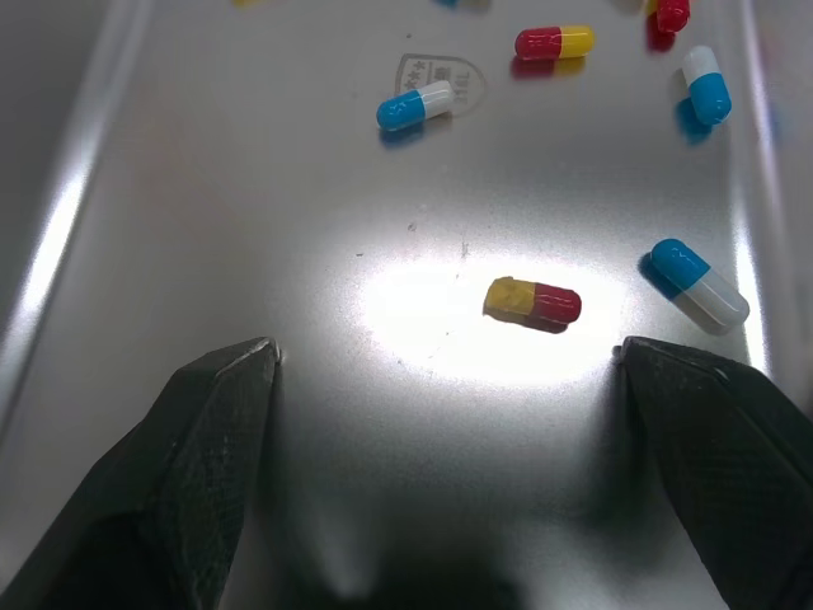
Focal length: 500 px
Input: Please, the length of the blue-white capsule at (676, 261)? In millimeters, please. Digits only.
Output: 24
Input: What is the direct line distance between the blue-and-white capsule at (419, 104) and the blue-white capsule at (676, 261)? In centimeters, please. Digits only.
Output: 6.8
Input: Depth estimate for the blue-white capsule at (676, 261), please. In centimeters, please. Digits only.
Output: 10.6
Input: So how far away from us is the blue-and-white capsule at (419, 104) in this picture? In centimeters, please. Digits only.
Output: 11.8
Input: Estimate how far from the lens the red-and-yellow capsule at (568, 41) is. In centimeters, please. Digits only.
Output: 12.3
